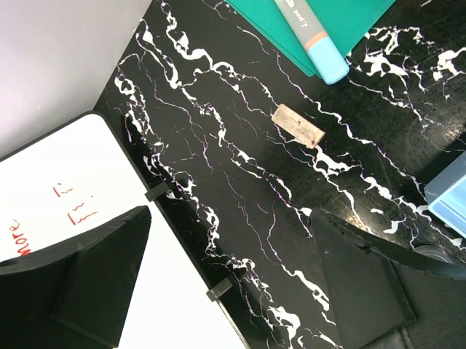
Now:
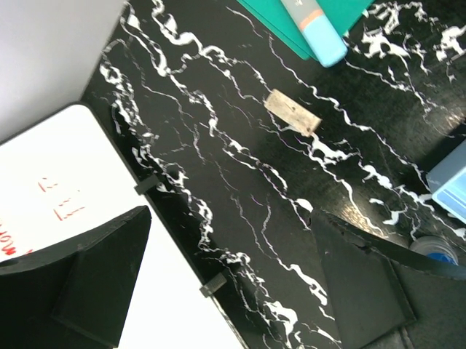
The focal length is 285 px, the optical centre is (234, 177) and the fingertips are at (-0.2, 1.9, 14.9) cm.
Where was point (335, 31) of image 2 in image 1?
[338, 52]
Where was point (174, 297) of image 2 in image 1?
[181, 301]
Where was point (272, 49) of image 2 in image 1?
[279, 66]
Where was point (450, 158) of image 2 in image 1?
[446, 172]
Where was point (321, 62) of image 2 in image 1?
[325, 80]
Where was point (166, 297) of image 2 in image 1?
[173, 300]
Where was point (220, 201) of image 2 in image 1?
[227, 208]
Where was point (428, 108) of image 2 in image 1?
[426, 124]
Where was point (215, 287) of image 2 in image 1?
[221, 291]
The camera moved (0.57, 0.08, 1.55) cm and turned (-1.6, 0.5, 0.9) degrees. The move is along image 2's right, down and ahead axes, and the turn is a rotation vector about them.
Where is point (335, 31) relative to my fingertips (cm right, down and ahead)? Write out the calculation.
Match in image 1: (338, 52)
Lens distortion: small
With the camera's turn undone = (338, 52) rotated by (1.6, -0.5, -0.9) degrees = (334, 41)
Shift in y = 41 - 31 = 10 px
Pixels from centre = 41 - 177 = -136 px
Depth = (focal length * move down - pixels from centre * move ahead) / shift = (285 * 0.08 - (-136) * 1.55) / 10 = (22.8 - (-210.8)) / 10 = 233.6 / 10 = 23.4 cm
Right of the camera ~ 8.4 cm
Down from the camera ~ -12.1 cm
Offset = (right, down, depth) - fingertips = (8.4, -12.1, 23.4) - (-0.2, 1.9, 14.9) = (8.6, -14.0, 8.5) cm
Would the fingertips close on that exact spot? no
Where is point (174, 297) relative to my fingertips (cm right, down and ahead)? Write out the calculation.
Match in image 1: (181, 301)
Lens distortion: small
With the camera's turn undone = (181, 301) rotated by (1.6, -0.5, -0.9) degrees = (181, 293)
Shift in x = 181 - 174 = 7 px, too small to triangulate
Estimated depth ~ 32.3 cm
Right of the camera ~ -6.8 cm
Down from the camera ~ 13.8 cm
Offset = (right, down, depth) - fingertips = (-6.8, 13.8, 32.3) - (-0.2, 1.9, 14.9) = (-6.6, 11.9, 17.4) cm
Would the fingertips close on that exact spot? no
